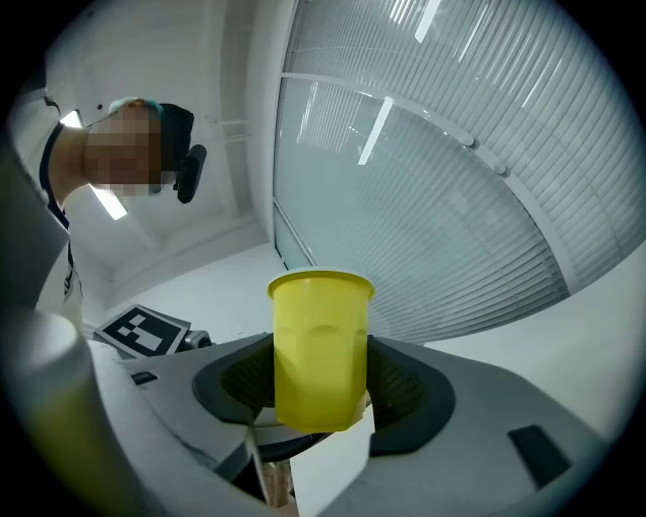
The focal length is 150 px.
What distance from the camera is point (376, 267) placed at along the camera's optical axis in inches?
26.22

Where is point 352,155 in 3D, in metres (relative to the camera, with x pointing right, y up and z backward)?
(0.118, 0.417, -0.542)

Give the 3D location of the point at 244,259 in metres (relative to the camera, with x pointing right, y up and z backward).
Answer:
(-1.143, -0.009, -2.098)

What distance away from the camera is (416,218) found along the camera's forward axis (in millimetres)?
436

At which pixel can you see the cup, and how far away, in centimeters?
[318, 349], 6.6 centimeters

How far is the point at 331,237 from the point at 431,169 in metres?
0.627

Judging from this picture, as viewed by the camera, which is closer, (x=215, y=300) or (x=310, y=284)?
(x=310, y=284)

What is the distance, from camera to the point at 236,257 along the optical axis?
2.081 m

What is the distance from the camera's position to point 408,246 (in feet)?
1.634

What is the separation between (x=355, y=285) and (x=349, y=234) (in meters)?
0.689

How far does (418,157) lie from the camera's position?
13.81 inches

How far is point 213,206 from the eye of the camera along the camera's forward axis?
2.287 meters

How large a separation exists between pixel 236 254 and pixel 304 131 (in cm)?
193.8

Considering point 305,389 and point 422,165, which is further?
point 422,165

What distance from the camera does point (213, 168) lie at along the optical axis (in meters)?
1.658

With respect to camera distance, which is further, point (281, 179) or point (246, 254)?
point (246, 254)

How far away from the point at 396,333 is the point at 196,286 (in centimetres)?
233.5

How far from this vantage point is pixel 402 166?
1.325 feet
